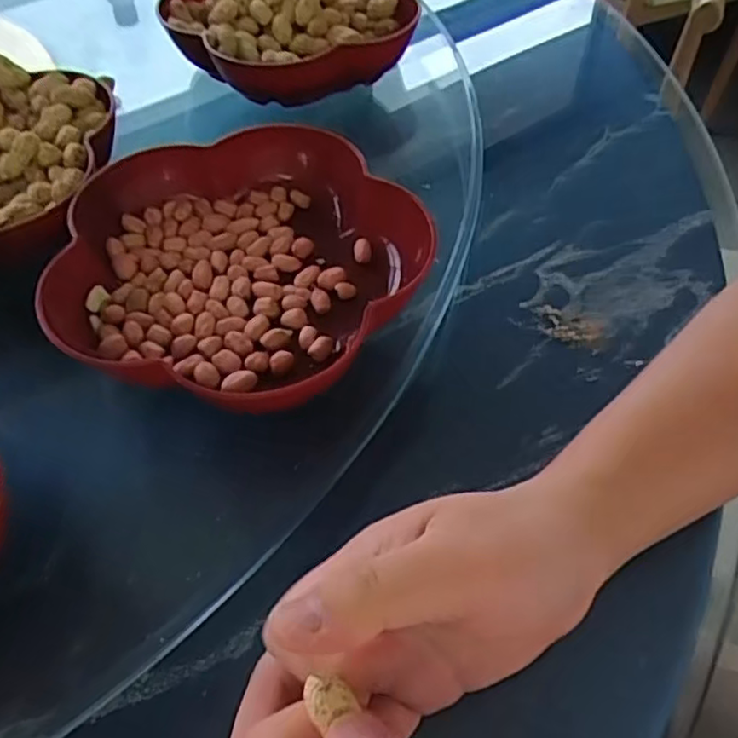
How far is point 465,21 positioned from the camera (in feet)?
8.443

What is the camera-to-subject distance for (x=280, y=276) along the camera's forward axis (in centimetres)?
35.0

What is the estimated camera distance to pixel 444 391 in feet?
1.188

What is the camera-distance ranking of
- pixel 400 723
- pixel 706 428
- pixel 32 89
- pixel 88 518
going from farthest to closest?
pixel 32 89, pixel 88 518, pixel 706 428, pixel 400 723

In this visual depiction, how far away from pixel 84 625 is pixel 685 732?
0.250 metres

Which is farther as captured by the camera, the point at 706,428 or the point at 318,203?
the point at 318,203

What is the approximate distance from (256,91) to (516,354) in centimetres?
25.3

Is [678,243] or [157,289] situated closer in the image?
[157,289]

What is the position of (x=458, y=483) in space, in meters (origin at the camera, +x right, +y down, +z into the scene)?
(0.045, 0.057, 0.334)

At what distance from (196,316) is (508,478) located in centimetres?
17.4

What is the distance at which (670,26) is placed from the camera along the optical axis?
4.650 feet

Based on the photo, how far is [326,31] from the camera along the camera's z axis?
0.460 m

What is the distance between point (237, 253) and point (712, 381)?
238 millimetres

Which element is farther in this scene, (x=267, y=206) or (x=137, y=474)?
(x=267, y=206)

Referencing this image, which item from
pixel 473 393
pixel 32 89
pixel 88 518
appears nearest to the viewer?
pixel 88 518

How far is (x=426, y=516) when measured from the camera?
0.226 metres

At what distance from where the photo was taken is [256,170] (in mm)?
378

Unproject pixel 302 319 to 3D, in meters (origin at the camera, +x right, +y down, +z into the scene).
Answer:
(-0.033, -0.024, 0.329)

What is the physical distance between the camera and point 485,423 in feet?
1.155

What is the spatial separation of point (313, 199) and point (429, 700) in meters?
0.263

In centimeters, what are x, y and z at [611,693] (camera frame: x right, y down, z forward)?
(18.0, 24.0, 49.5)

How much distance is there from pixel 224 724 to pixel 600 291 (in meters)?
0.307

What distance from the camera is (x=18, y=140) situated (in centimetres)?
37.1
